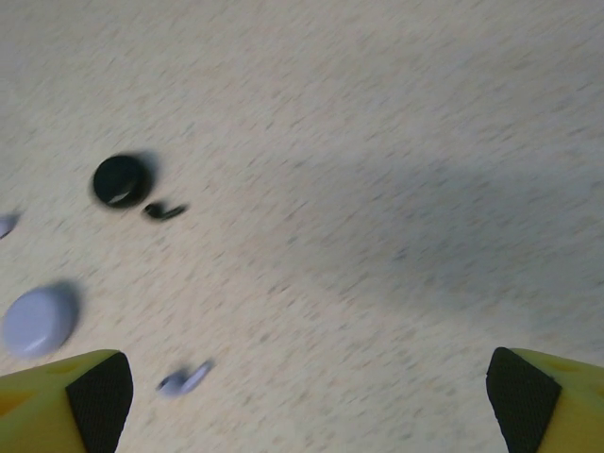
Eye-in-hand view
> How far does the spot at pixel (321,317) lie from the point of view of this shot?
234 millimeters.
> How far back from the spot at pixel (427,135) is the spot at pixel (106,147) along the optical axis?
61 millimeters.
> Not the pixel distance, the real one: how far is the spot at pixel (427,135) from the spot at pixel (159,78)?
253 millimeters.
> what is distance between the spot at pixel (291,162) and the spot at pixel (321,317)
119 millimeters.
> What's the camera depth reading for the spot at pixel (461,149)?
258 millimeters.
> How much is the distance from the spot at pixel (252,345) to the spot at pixel (106,147)?
227 millimeters.
> is the spot at pixel (252,345) further away than 420 millimeters from cam
No.
